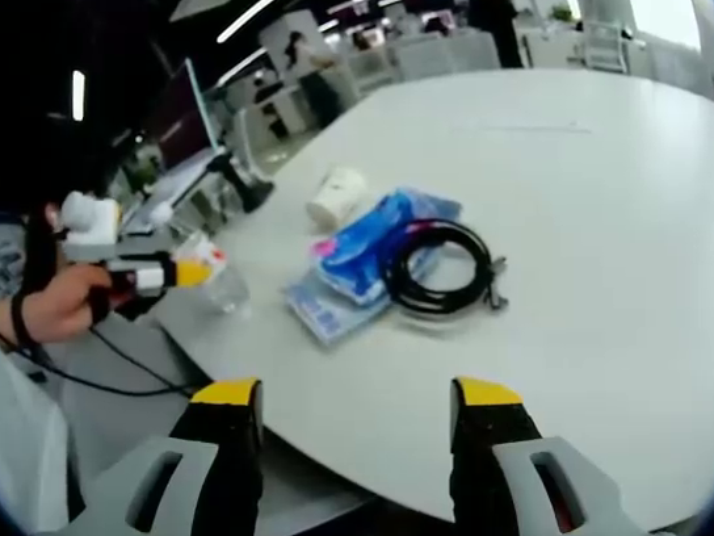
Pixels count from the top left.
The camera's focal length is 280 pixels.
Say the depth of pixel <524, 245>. Close to 25.0 cm.
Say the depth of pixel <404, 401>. Close to 20.0 cm.
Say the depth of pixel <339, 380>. Close to 23.5 cm.
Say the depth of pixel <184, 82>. Close to 43.2 cm.
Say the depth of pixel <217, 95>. Close to 379.3 cm.
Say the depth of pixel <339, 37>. Close to 275.5 cm.
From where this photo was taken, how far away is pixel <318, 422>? I'd say 21.1 cm.
